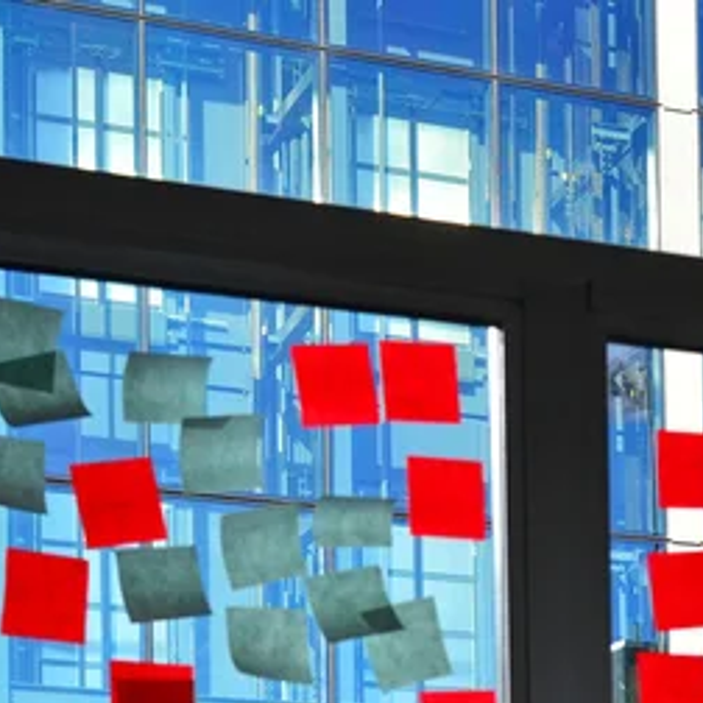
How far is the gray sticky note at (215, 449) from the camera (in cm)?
262.7
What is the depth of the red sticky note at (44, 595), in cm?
251.4
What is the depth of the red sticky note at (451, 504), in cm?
271.7
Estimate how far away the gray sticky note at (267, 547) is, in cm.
262.7
